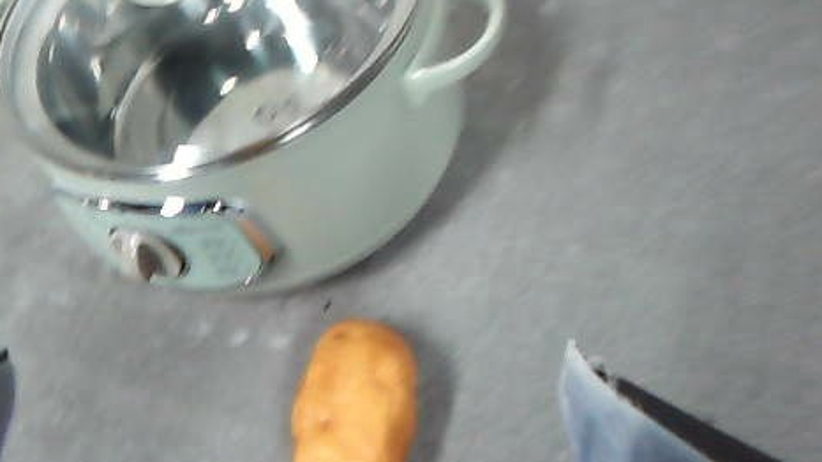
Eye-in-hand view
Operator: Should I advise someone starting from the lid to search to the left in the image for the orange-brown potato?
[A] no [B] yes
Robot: A
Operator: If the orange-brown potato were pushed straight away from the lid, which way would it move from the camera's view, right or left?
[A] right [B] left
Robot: A
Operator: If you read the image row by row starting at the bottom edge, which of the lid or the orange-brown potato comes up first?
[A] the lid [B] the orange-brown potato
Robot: B
